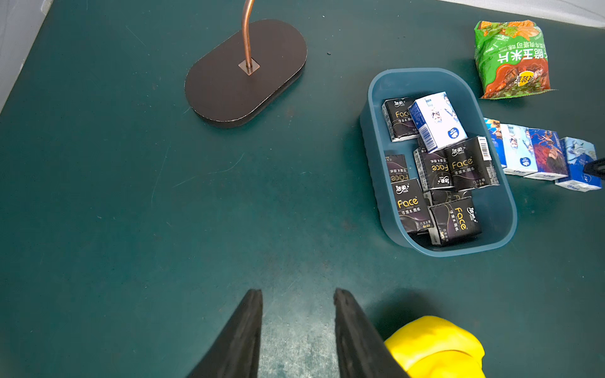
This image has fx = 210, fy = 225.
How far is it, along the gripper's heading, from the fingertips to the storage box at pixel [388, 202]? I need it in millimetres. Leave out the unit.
162
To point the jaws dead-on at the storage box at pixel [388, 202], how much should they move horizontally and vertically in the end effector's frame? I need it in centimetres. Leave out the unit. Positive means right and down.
(11.1, 4.9)
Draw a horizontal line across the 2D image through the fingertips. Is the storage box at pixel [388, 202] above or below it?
above
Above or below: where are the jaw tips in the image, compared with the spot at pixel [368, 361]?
above
